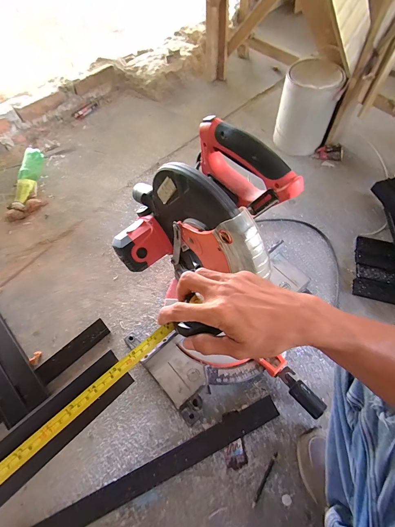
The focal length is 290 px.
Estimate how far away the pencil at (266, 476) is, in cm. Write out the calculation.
Opposite edges: (277, 451), (252, 507)
Real size across the view ≈ 12.6 cm
Apparent size = sqrt((277 - 252)^2 + (507 - 451)^2) = 61 px
Distance = focal length * real size / apparent size = 290 * 12.6 / 61 = 59.9 cm
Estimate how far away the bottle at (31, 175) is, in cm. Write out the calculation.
Opposite edges: (36, 148), (22, 203)
Real size across the view ≈ 19.3 cm
Apparent size = sqrt((36 - 22)^2 + (203 - 148)^2) = 57 px
Distance = focal length * real size / apparent size = 290 * 19.3 / 57 = 98.2 cm
